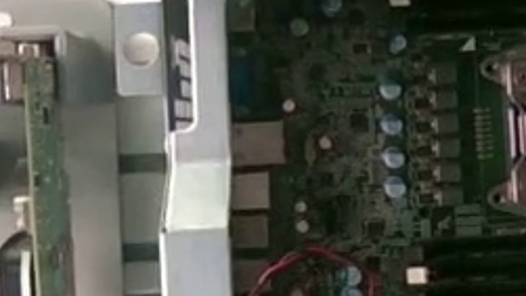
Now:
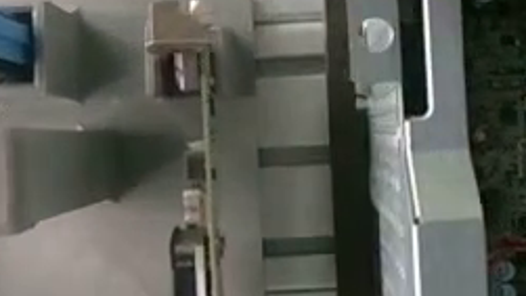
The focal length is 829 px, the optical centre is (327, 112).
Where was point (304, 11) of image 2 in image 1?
hidden
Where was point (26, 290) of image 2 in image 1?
out of view
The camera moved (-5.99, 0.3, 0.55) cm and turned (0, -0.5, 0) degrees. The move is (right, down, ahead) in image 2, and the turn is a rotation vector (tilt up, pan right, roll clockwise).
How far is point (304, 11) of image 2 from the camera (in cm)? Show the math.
Match in image 1: hidden, so can't triangulate
Estimated depth: about 36.7 cm
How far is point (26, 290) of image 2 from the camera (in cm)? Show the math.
Match in image 1: out of view, so can't triangulate
Estimated depth: about 35.5 cm
